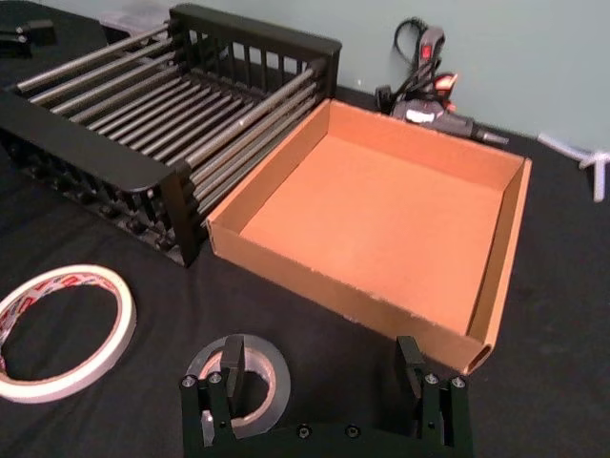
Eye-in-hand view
(1) The brown box at x=384, y=218 width?
Solution: 201 millimeters.
(2) please estimate depth for the white tape at x=58, y=386
Solution: 213 millimeters.
(3) How far is the brown box at x=384, y=218 from me, looking through this camera?
Solution: 329 millimeters.
